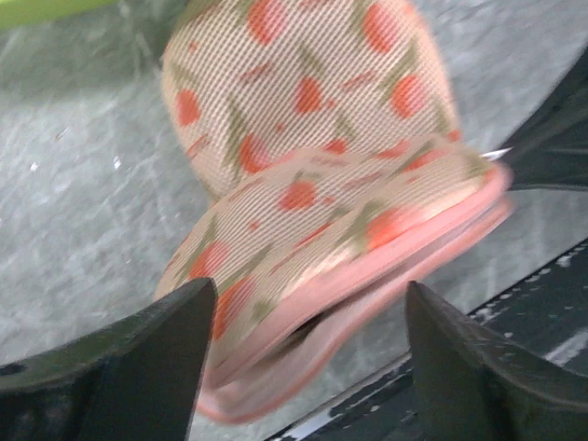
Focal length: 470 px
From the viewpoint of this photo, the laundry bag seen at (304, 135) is twenty-seven centimetres away.
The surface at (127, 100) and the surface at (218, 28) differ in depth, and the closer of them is the surface at (218, 28).
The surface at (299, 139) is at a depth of twenty-seven centimetres.
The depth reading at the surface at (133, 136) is thirty centimetres.
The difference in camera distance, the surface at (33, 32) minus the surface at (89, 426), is twenty-two centimetres.
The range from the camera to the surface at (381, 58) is twenty-eight centimetres.
